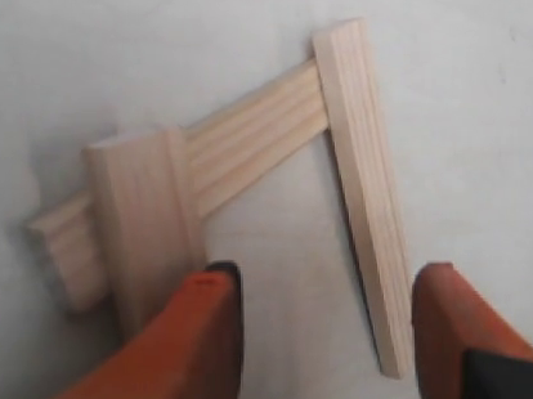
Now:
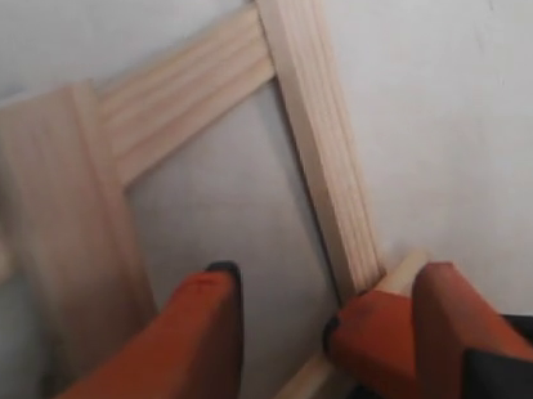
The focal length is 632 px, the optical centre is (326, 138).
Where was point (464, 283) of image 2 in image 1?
on the gripper
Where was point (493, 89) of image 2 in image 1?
[514, 120]
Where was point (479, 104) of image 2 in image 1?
[500, 135]
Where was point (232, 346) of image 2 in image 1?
on the gripper
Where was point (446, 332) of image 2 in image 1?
on the gripper
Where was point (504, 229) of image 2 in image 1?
[523, 260]
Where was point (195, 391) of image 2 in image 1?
on the gripper
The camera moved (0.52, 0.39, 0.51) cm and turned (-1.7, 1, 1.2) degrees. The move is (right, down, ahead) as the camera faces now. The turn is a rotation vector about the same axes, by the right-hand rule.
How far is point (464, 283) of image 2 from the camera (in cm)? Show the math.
In image 1: it moves with the camera, so can't triangulate
Estimated depth ≈ 10.7 cm
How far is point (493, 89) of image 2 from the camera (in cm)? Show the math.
In image 1: (514, 120)
Lens distortion: small
Corrected for the turn = (514, 120) rotated by (1.7, -1, -1.2) degrees = (502, 98)
Shift in x = 502 − 493 = 9 px, too small to triangulate
Estimated depth ≈ 30.5 cm
